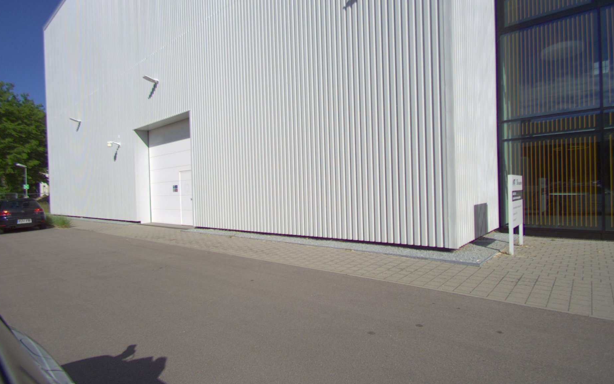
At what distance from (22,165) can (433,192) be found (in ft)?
149

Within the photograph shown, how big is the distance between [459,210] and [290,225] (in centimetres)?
438

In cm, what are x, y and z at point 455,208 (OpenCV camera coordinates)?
(279, 30, 625)

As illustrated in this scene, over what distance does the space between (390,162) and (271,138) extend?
3783mm

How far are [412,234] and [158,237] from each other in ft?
26.3

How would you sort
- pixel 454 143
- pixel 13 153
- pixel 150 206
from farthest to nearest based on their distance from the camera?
1. pixel 13 153
2. pixel 150 206
3. pixel 454 143

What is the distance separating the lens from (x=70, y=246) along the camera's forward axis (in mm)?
9872

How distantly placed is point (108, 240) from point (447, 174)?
10406 mm

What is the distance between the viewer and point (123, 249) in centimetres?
871

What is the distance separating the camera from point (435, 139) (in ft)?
21.2

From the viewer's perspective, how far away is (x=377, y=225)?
7.34 metres

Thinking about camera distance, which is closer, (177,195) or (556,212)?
(556,212)

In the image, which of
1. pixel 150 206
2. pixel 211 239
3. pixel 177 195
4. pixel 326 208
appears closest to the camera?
pixel 326 208

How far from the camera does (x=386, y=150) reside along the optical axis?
7158 mm

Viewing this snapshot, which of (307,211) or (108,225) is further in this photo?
(108,225)

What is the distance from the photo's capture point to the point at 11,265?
7.43 metres

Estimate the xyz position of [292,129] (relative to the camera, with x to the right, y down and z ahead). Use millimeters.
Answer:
(-381, -1630, 8862)

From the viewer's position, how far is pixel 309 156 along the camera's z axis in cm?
853

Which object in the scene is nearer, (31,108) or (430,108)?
(430,108)

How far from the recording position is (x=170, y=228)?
13.5 m

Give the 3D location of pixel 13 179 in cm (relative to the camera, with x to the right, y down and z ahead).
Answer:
(-3437, -146, 3833)

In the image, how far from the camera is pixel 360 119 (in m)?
7.54

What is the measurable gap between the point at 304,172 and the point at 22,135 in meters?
44.7
